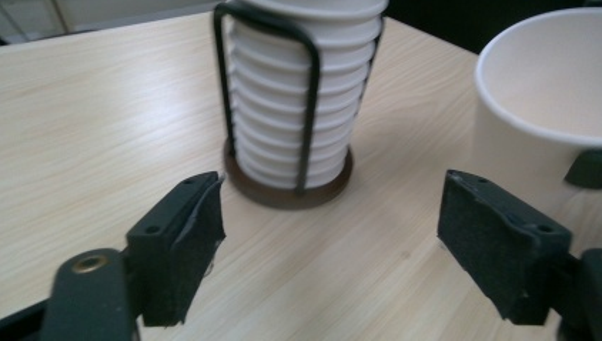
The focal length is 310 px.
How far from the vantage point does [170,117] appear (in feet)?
0.94

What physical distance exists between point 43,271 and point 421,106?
360 mm

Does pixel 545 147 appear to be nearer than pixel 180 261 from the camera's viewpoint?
No

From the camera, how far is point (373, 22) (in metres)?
0.16

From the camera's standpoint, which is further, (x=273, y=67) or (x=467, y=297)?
(x=467, y=297)

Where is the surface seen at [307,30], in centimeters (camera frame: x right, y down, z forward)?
(0.3, -6.6, 14.7)

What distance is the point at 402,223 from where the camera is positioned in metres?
0.23

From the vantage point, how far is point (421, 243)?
0.22 m

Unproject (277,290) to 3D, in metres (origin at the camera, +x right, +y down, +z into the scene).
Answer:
(-0.014, 0.072, 0.185)

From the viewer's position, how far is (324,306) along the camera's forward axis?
0.18m

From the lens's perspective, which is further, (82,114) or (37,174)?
(82,114)

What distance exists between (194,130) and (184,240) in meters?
0.22

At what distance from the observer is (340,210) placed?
0.23 meters

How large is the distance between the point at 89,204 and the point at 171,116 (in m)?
0.11

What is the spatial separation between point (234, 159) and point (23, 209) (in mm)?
142

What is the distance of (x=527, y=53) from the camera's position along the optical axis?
0.17 m

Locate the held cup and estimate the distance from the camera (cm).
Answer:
(541, 106), 18.6 cm

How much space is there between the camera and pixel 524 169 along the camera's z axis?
15.2cm
